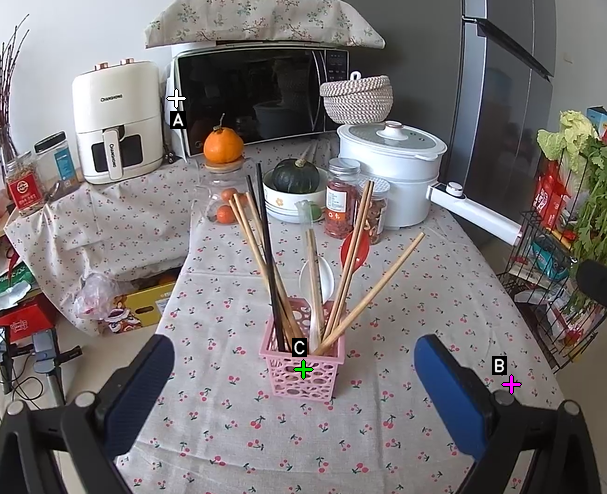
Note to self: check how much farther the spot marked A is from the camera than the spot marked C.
About 10.5 inches further away.

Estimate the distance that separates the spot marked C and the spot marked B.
Around 11.7 inches, point to point.

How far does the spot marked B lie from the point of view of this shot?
I'd estimate 11.2 inches.

